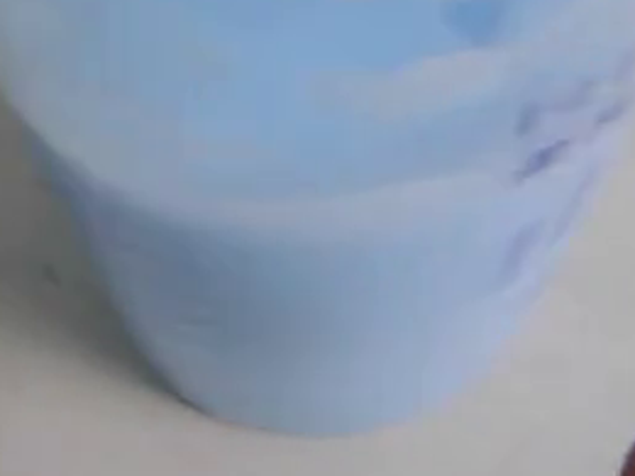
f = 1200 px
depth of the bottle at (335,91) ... 4.0 in.
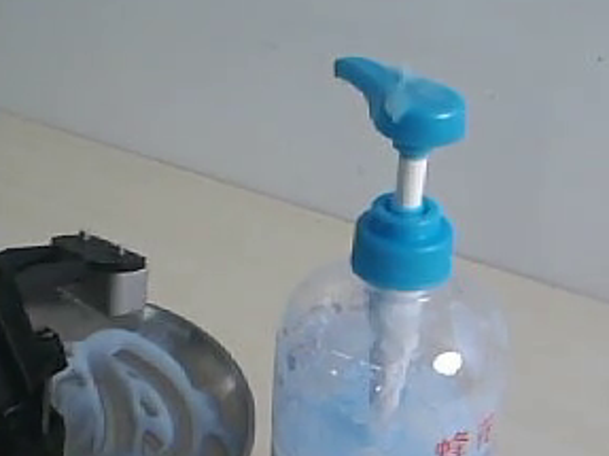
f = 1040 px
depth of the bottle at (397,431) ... 14.5 in.
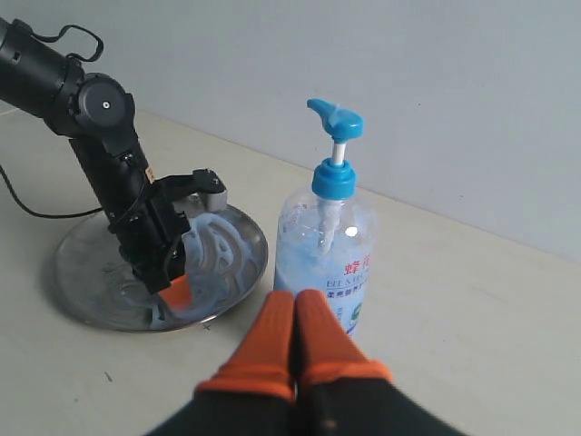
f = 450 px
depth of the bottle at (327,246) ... 14.6 in.
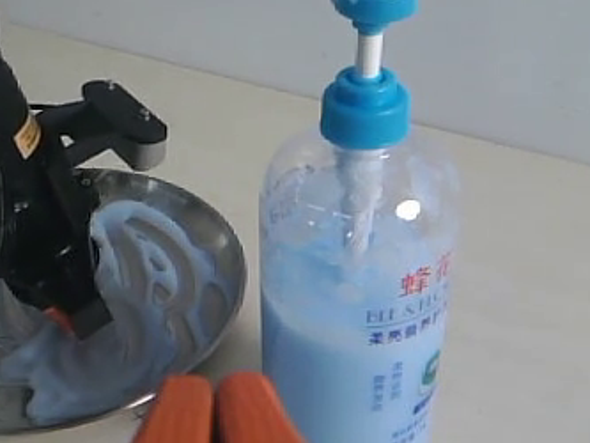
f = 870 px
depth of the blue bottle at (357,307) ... 14.9 in.
